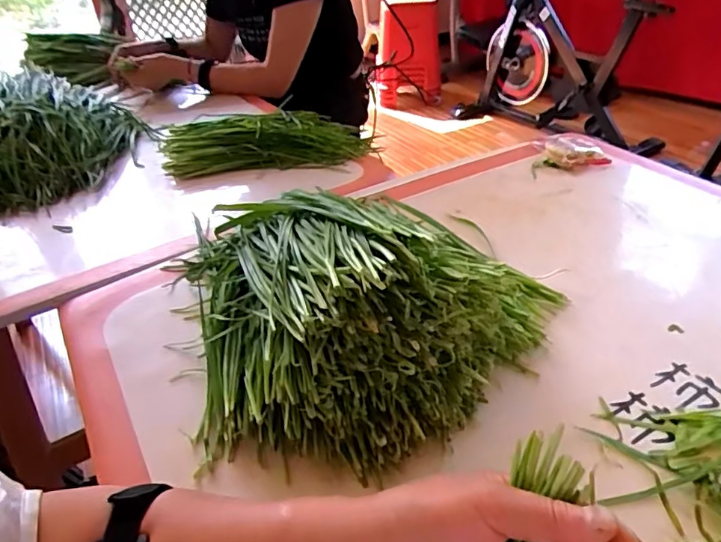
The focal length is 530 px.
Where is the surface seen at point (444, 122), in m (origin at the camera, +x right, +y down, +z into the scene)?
(0.440, -0.776, 2.759)

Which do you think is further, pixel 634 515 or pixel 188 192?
pixel 188 192

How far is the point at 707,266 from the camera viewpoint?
1.856 feet

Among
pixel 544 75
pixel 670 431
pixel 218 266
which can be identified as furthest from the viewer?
pixel 544 75

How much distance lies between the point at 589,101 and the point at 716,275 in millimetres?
2107

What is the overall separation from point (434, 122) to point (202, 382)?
2.534 meters

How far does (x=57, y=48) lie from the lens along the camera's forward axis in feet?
3.806

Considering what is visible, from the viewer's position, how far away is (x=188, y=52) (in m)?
1.118

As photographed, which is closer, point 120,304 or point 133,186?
point 120,304

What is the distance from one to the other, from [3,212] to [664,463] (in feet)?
2.649

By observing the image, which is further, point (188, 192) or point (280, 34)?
point (280, 34)

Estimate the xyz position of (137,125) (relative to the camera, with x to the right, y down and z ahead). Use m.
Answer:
(-0.396, -0.258, 0.935)

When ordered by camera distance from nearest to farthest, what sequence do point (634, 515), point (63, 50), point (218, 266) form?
point (634, 515), point (218, 266), point (63, 50)

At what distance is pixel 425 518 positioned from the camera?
9.78 inches

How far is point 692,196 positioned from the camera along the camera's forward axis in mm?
683

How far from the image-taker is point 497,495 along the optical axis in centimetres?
25.0

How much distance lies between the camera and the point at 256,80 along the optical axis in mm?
1097

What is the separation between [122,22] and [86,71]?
1.046 m

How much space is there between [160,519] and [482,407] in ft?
0.808

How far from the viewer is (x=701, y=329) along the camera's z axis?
48.7 cm

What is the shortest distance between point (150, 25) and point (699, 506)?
88.21 inches

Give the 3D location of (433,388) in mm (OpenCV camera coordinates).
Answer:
(53, 86, 387)

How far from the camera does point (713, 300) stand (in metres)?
0.520
